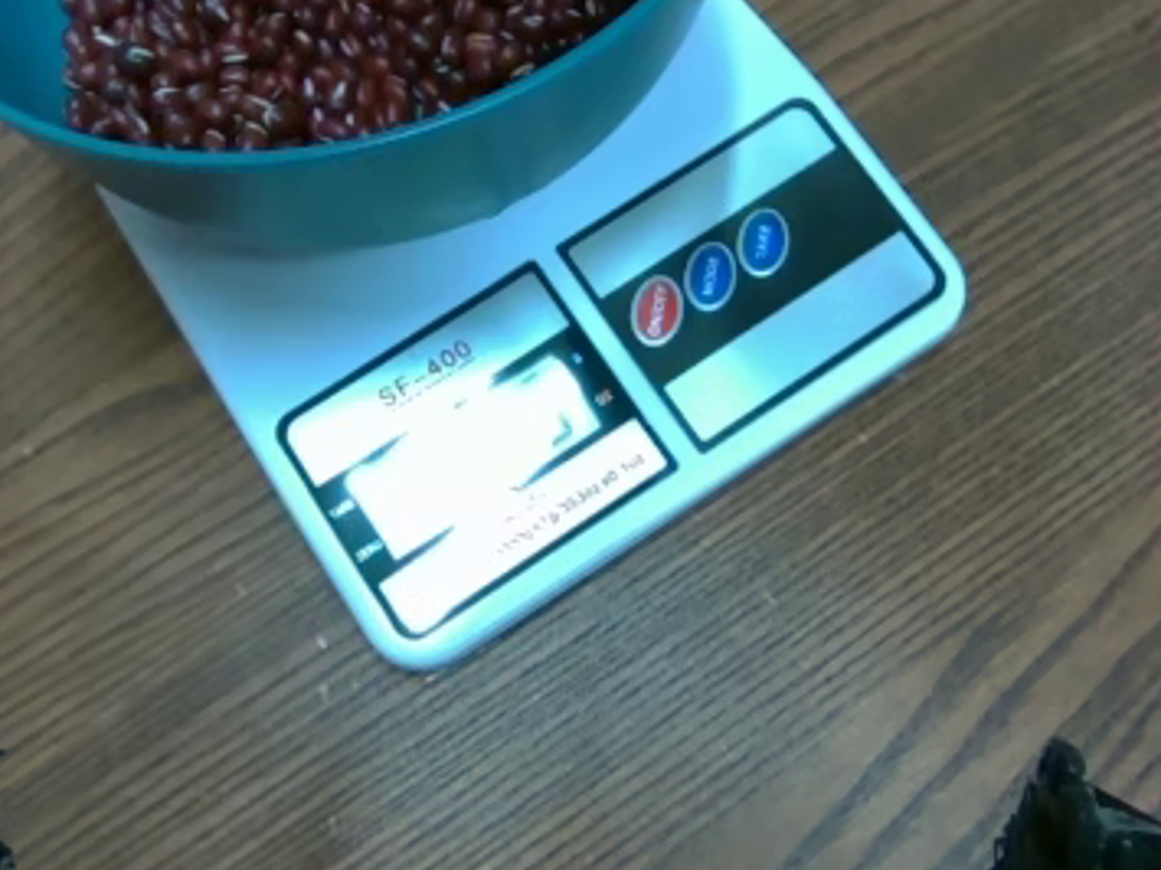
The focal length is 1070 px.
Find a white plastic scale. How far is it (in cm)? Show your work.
Position in the image: (502, 384)
Opposite edges: (253, 447), (827, 93)
Apparent span = √((827 − 253)² + (447 − 93)²) = 674 px
Real span ≈ 15.2 cm
Depth = focal length × real span ÷ apparent span = 1070 × 15.2 ÷ 674 = 24.1 cm
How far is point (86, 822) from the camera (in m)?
0.227
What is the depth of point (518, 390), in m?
0.230
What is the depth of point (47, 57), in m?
0.220
